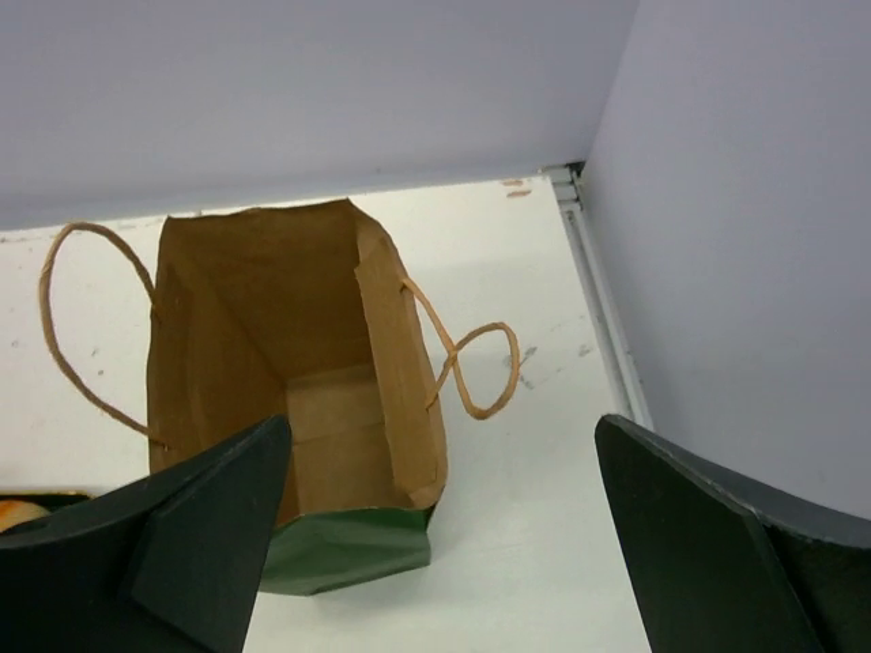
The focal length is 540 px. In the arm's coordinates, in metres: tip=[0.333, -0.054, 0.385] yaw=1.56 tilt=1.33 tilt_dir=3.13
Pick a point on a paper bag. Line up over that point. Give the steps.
Paper bag: at (259, 313)
Where the gripper would land: (450, 536)
Error right in the picture ≈ -0.144 m
Error up in the picture ≈ 0.141 m
Picture right, in the arm's axes = (cos(yaw), sin(yaw)) = (cos(1.56), sin(1.56)) = (0.011, 1.000)
Picture up, in the arm's axes = (-sin(yaw), cos(yaw)) = (-1.000, 0.011)
Move = error right × picture right + error up × picture up = -0.144 × (0.011, 1.000) + 0.141 × (-1.000, 0.011) = (-0.143, -0.142) m
Goal = tip + move = (0.333, -0.054) + (-0.143, -0.142) = (0.190, -0.196) m
Length of the move = √((-0.143)² + (-0.142)²) = 0.202 m
Lined up before moving (within 0.02 m)? 0.202 ≥ 0.02, so no
